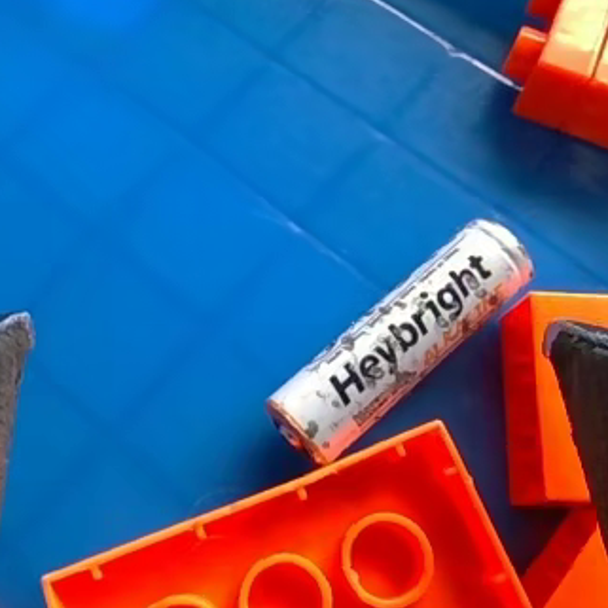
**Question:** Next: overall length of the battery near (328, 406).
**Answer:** approx. 5.1 cm

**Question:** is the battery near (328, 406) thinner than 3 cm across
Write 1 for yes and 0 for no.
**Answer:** 1

